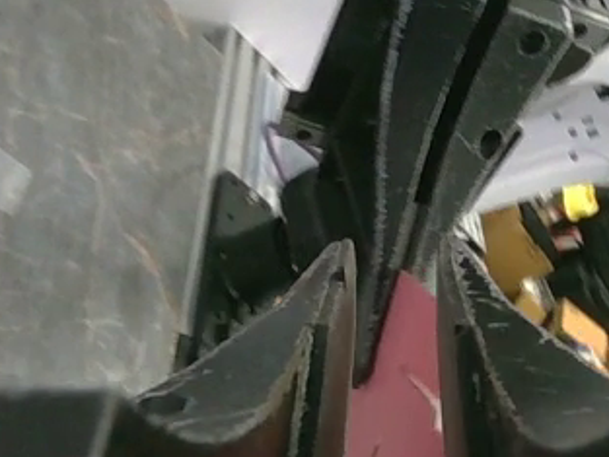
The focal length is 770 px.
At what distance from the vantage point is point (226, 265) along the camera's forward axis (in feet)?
2.05

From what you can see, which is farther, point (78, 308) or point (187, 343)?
point (187, 343)

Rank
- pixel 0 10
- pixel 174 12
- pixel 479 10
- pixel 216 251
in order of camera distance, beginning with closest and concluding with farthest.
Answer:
pixel 479 10
pixel 0 10
pixel 216 251
pixel 174 12

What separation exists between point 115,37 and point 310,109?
1.402ft

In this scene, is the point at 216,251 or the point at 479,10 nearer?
the point at 479,10

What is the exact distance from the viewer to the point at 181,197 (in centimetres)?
64.3

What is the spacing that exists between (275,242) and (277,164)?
0.18 meters

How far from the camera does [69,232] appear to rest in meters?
0.53

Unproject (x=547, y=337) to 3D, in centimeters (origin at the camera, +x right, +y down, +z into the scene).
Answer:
(3.0, 1.3, 9.2)

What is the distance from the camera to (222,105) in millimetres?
749

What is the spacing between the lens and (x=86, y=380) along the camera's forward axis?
19.51 inches

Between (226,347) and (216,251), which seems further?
(216,251)

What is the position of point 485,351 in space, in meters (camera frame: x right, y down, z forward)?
(0.021, 0.014, 0.088)

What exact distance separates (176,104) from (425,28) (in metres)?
0.50

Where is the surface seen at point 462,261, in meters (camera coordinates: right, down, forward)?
(0.026, 0.005, 0.125)

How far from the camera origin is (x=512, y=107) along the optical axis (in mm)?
220

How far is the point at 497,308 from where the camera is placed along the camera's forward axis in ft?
0.33

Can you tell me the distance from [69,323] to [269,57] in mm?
444

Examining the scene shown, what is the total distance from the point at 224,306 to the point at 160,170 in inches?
4.79

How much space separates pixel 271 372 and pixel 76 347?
440 mm

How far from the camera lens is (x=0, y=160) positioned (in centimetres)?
50.7

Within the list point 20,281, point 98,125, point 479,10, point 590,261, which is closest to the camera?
point 479,10

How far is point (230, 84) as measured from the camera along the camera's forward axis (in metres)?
0.77
